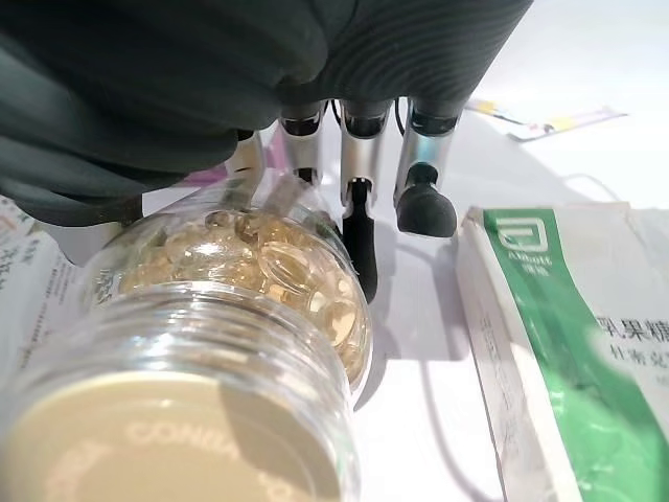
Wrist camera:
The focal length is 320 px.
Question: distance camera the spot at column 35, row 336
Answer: 14 cm

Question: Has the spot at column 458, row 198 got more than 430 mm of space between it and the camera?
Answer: no

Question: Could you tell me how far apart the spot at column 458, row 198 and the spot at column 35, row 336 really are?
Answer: 23 cm

